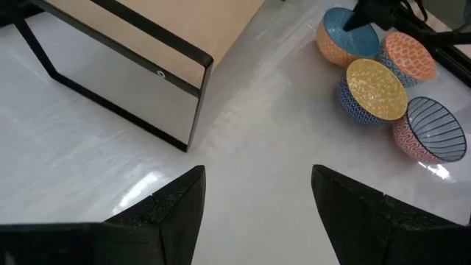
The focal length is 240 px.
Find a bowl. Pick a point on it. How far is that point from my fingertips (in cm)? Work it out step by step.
Where the fingertips would meet: pixel (259, 176), depth ≈ 11.0 cm
Bowl: pixel (372, 95), depth ≈ 42.2 cm
Ahead = object depth - fingertip depth = 42.2 - 11.0 = 31.2 cm
Right of the fingertips ≈ 22.9 cm
Down from the fingertips ≈ -9.0 cm
Distance = √(ahead² + right² + down²) = √(31.2² + 22.9² + (-9.0)²) = 39.7 cm
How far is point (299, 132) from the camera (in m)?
0.383
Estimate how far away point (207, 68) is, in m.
0.171
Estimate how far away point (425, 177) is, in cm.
42.0
